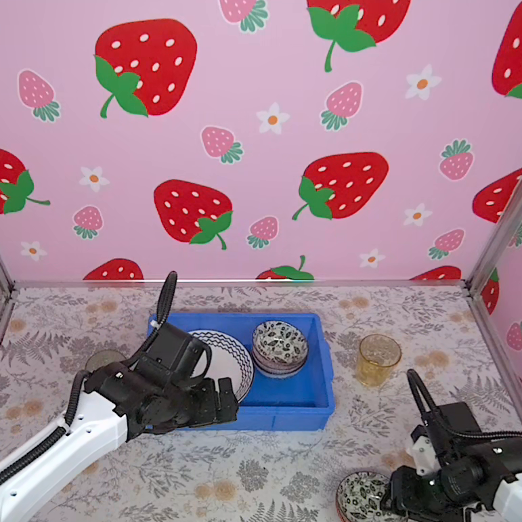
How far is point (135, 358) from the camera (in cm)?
63.1
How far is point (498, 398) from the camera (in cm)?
103.6
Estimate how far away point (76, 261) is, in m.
1.219
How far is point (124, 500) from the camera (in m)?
0.897
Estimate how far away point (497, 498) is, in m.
0.562
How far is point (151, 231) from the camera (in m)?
1.160
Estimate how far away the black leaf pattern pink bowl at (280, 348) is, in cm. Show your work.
Physical span: about 11.8 cm
Opposite edges: (252, 348), (309, 348)
Apparent span = 309 - 252 = 57 px
Focal length: about 490 px
Depth = focal length * physical span / apparent span = 490 * 11.8 / 57 = 101.4 cm
